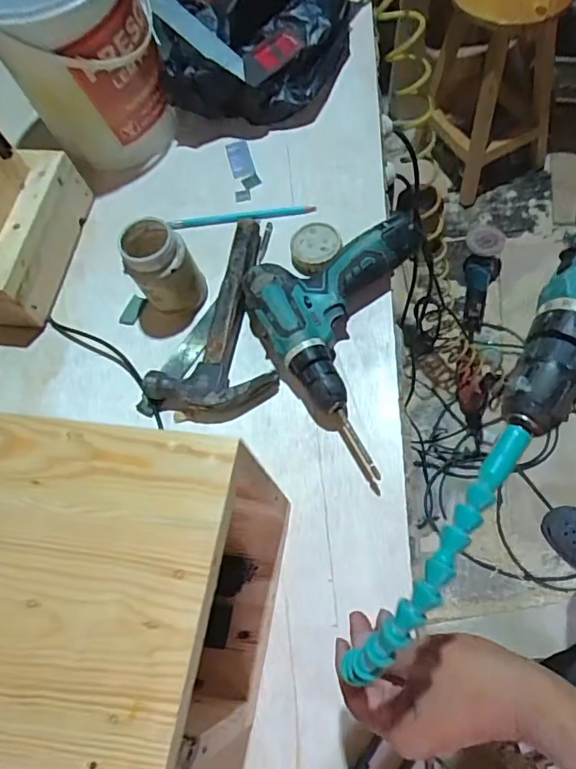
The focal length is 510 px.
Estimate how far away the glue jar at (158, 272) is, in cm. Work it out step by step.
Opposite edges: (130, 224), (196, 312)
True span ~ 11.9 cm
Apparent span = sqrt((196 - 130)**2 + (312 - 224)**2) = 110 px
Distance from the camera = focal length * true span / apparent span = 510 * 11.9 / 110 = 55.2 cm
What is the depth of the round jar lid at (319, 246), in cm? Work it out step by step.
Opposite edges: (313, 222), (312, 275)
True span ~ 6.2 cm
Apparent span = sqrt((313 - 312)**2 + (275 - 222)**2) = 53 px
Distance from the camera = focal length * true span / apparent span = 510 * 6.2 / 53 = 59.7 cm
